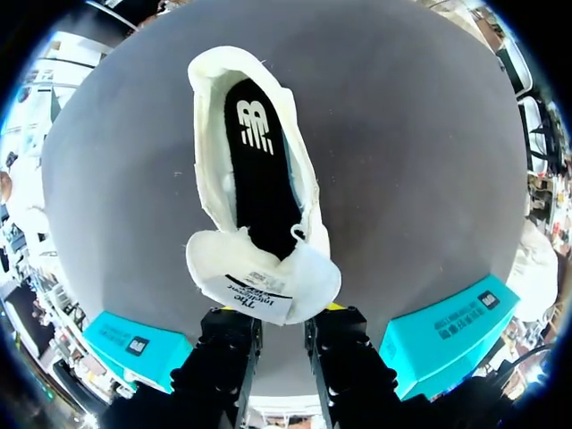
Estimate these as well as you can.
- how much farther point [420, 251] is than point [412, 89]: 6.3 centimetres
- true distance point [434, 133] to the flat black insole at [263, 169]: 24.8 centimetres
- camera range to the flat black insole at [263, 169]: 17.4 centimetres
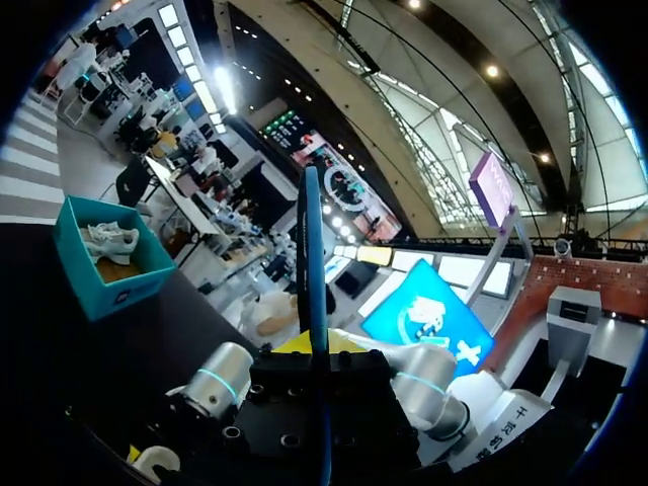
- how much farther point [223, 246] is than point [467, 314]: 119.0 centimetres
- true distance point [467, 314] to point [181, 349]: 171.8 centimetres
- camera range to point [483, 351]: 118.7 centimetres
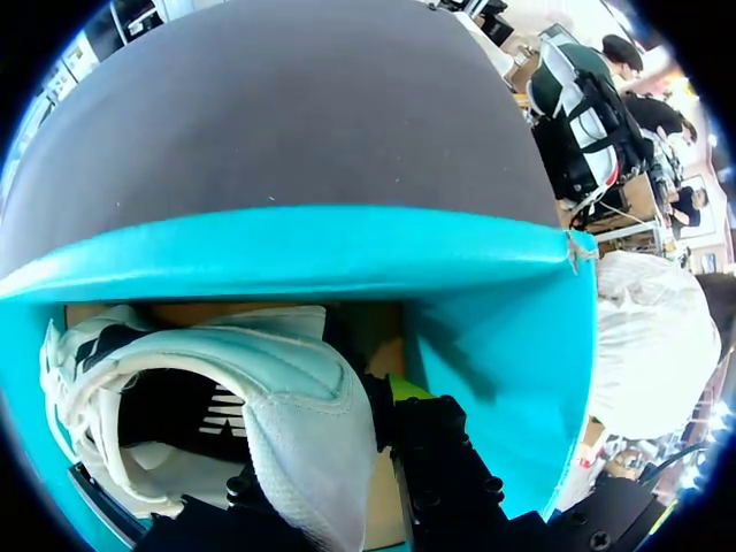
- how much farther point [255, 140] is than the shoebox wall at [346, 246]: 12.7 centimetres
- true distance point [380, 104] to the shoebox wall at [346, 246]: 22.7 centimetres
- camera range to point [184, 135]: 15.0 centimetres
